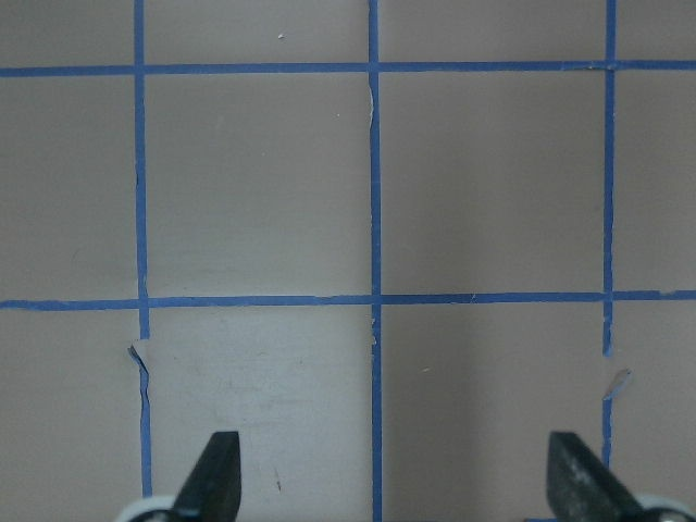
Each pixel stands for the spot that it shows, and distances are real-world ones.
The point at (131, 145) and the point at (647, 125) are 0.534 metres apart.
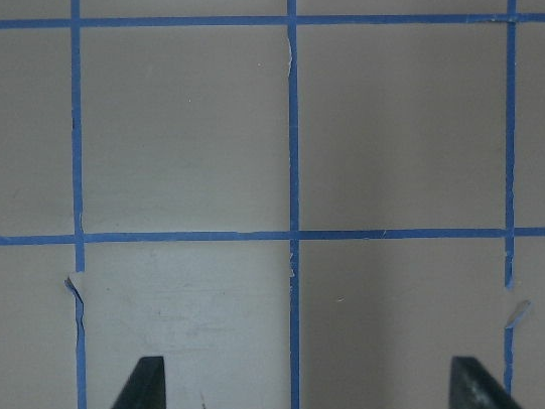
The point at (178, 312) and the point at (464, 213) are 0.340 metres apart.
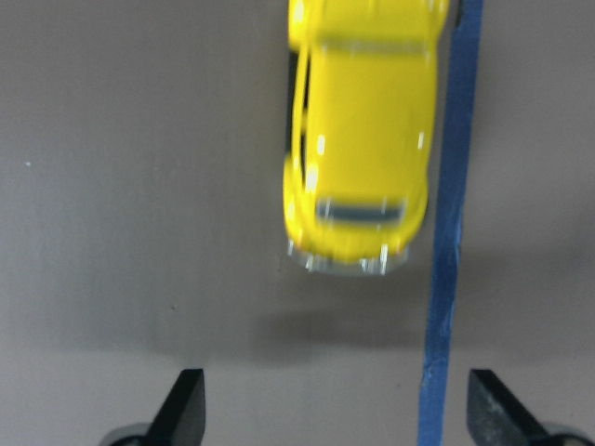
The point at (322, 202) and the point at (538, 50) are 0.099 metres apart.
